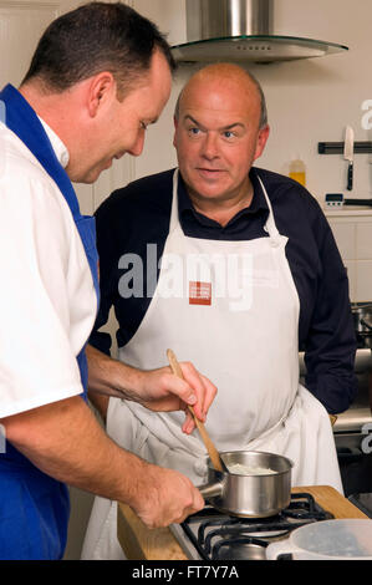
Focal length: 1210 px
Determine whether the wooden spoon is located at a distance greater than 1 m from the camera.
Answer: Yes
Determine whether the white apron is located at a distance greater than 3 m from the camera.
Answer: No
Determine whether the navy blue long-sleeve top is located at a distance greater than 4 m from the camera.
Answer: No
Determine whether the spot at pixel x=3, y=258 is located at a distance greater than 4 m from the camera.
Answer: No
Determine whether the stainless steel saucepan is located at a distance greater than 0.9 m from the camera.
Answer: Yes
